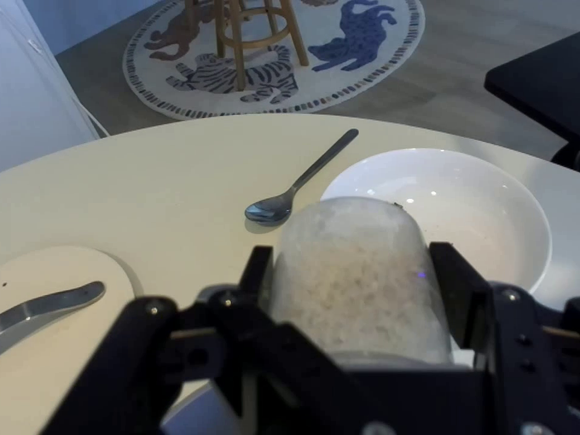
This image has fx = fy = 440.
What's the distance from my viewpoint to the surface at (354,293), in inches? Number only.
5.3
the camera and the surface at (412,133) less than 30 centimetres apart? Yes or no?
no
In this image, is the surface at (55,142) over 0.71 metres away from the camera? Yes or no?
yes
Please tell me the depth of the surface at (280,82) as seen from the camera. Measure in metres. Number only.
1.984
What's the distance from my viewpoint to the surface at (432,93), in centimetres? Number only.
179.2
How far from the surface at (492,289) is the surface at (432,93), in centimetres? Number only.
180.7
